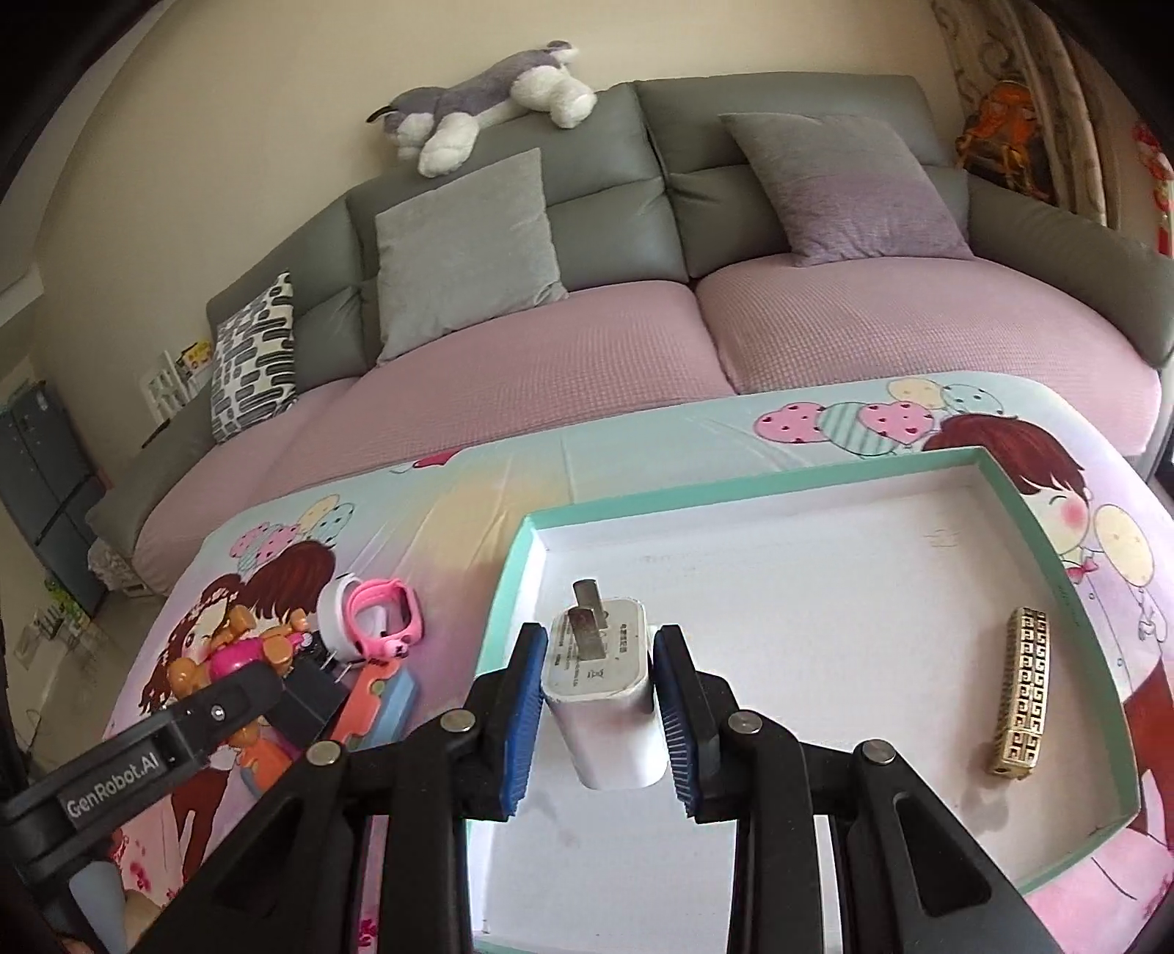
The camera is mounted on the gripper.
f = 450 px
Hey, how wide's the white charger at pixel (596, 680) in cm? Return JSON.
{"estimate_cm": 2.4}
